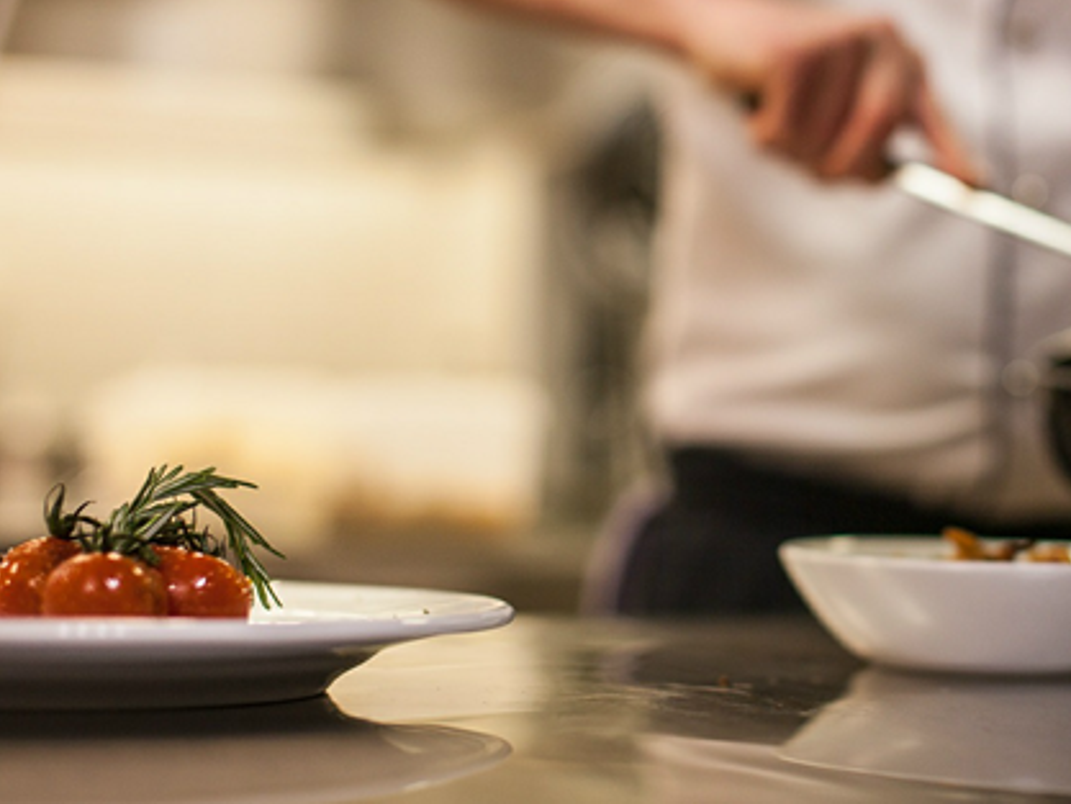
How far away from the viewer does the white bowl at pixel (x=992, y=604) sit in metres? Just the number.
0.95

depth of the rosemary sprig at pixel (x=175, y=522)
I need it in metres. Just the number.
0.87

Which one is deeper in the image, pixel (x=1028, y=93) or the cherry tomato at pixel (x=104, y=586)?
pixel (x=1028, y=93)

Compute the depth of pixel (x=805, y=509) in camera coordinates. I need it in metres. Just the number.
1.41

